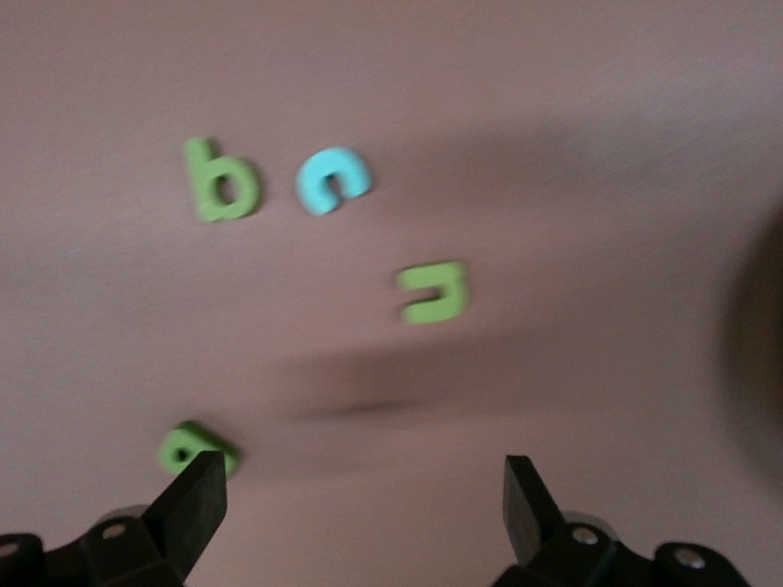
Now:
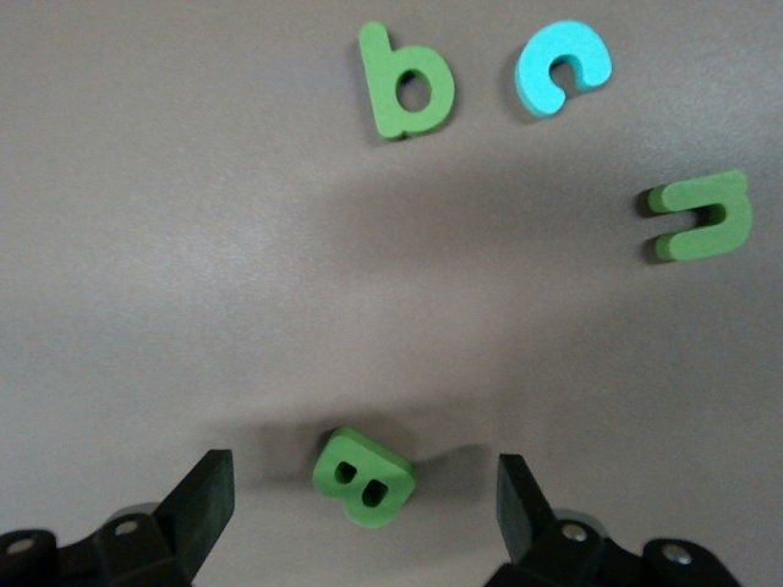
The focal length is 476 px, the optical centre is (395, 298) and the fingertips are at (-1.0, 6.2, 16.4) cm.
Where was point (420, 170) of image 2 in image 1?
[231, 245]
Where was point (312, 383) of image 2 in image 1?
[158, 389]
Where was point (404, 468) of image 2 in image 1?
[228, 453]
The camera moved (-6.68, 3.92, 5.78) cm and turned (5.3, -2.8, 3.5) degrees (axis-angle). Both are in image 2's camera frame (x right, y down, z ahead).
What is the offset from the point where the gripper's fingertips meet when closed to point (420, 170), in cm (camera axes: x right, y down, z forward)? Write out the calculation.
In image 1: (231, 245)
Lens distortion: small
Corrected for the turn = (231, 245) rotated by (-5.3, 2.8, -3.5) degrees = (256, 299)
Parallax in x = 256 - 420 = -164 px
Pixels from centre = 256 - 395 = -139 px
Depth = (focal length * move right - pixels from centre * move ahead) / parallax = (476 * (-6.68) - (-139) * 5.78) / (-164) = (-3179.68 - (-803.42)) / (-164) = -2376.26 / (-164) = 14.5 cm
Right of the camera = (x - centre x) * depth / focal length = (420 - 395) * 14.5 / 476 = 0.8 cm
Down from the camera = (y - centre y) * depth / focal length = (170 - 298) * 14.5 / 476 = -3.9 cm
From the fingertips = (right, down, depth) - fingertips = (0.8, -3.9, 14.5) - (-1.0, 6.2, 16.4) = (1.8, -10.1, -1.9) cm
Between the fingers? no
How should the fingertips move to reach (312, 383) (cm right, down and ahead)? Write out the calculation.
In image 1: (158, 389)
Lens distortion: small
Corrected for the turn = (158, 389) rotated by (-5.3, 2.8, -3.5) degrees = (189, 447)
Parallax in x = 189 - 312 = -123 px
Pixels from centre = 189 - 395 = -206 px
Depth = (focal length * move right - pixels from centre * move ahead) / parallax = (476 * (-6.68) - (-206) * 5.78) / (-123) = (-3179.68 - (-1190.68)) / (-123) = -1989 / (-123) = 16.2 cm
Right of the camera = (x - centre x) * depth / focal length = (312 - 395) * 16.2 / 476 = -2.8 cm
Down from the camera = (y - centre y) * depth / focal length = (383 - 298) * 16.2 / 476 = 2.9 cm
From the fingertips = (right, down, depth) - fingertips = (-2.8, 2.9, 16.2) - (-1.0, 6.2, 16.4) = (-1.8, -3.3, -0.2) cm
Between the fingers? no
